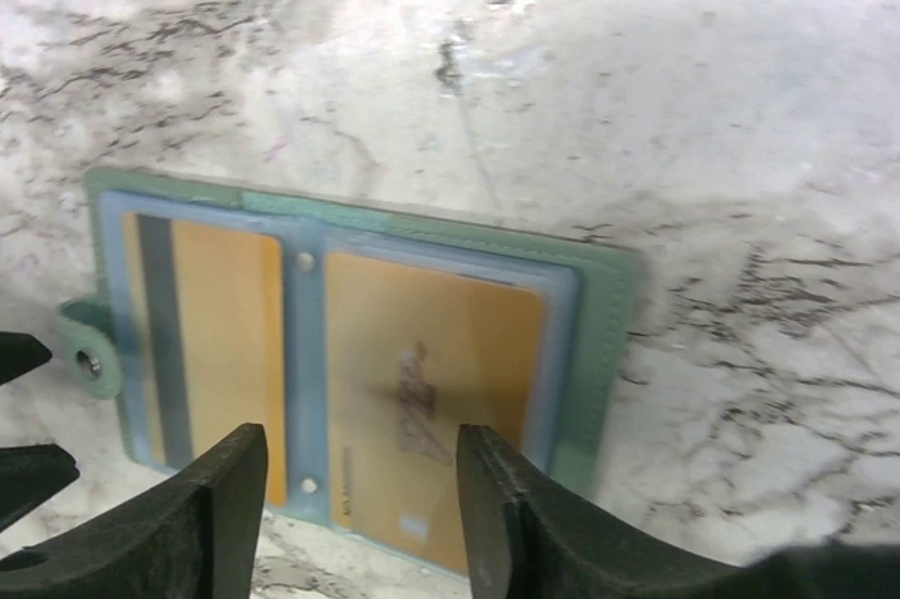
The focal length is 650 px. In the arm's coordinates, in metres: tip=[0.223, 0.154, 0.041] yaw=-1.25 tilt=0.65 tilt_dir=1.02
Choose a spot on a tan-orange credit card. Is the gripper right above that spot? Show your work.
Tan-orange credit card: at (433, 332)
Spot straight below the gripper: (416, 386)
Error right in the image ≈ 0.004 m
Error up in the image ≈ 0.016 m
Image right, in the arm's axes = (cos(yaw), sin(yaw)) = (cos(-1.25), sin(-1.25)) = (0.315, -0.949)
Image up, in the arm's axes = (-sin(yaw), cos(yaw)) = (0.949, 0.315)
Move = error right × image right + error up × image up = 0.004 × (0.315, -0.949) + 0.016 × (0.949, 0.315) = (0.016, 0.001) m
Goal = tip + move = (0.223, 0.154) + (0.016, 0.001) = (0.239, 0.155) m
Distance to move = √(0.016² + 0.001²) = 0.016 m
Lined up (within 0.02 m)? 0.016 < 0.02, so yes
